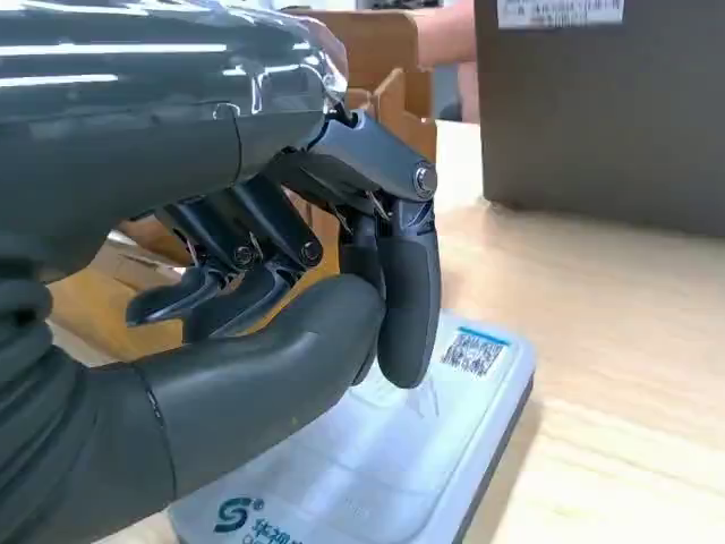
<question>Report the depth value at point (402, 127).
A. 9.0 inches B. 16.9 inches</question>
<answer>A. 9.0 inches</answer>
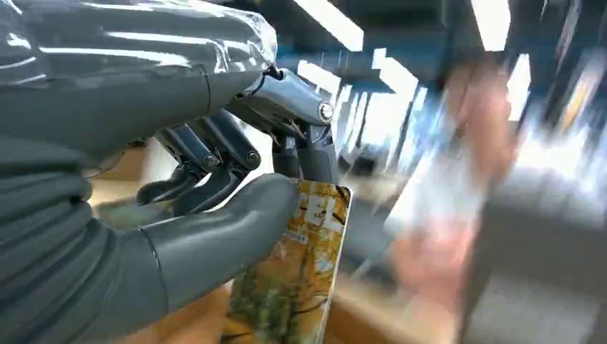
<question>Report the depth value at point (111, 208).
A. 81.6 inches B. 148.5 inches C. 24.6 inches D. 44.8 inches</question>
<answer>C. 24.6 inches</answer>
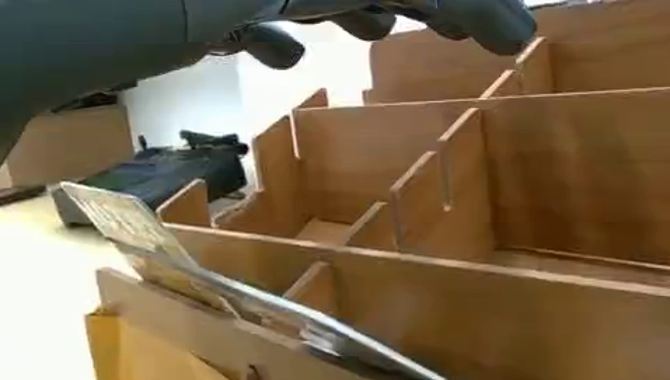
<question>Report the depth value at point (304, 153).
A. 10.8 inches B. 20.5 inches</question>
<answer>A. 10.8 inches</answer>
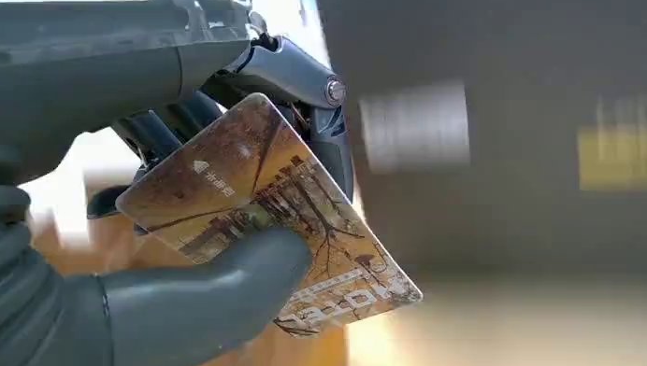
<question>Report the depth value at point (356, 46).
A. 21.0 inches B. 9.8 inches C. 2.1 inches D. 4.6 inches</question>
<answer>B. 9.8 inches</answer>
